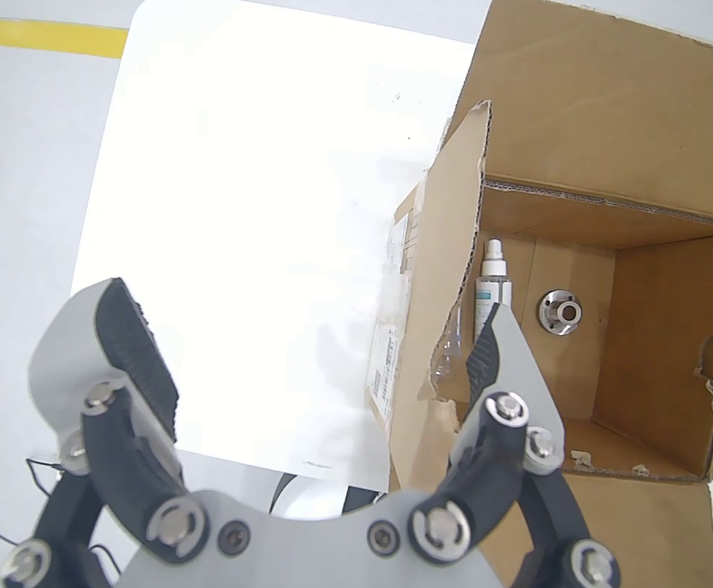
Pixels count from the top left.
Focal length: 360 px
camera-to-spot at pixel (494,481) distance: 7.5 centimeters
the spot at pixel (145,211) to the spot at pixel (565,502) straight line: 48.8 centimeters
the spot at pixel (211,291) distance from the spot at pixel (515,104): 36.9 centimeters
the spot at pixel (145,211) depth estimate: 42.0 centimeters
